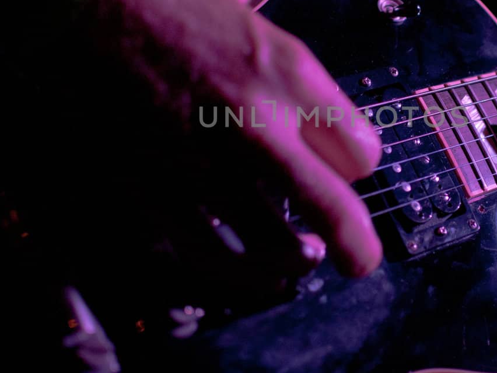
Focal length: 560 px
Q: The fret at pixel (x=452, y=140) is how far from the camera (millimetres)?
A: 271
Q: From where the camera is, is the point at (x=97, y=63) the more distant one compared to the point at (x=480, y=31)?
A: Nope.
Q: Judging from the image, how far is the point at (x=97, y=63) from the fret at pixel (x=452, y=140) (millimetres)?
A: 166
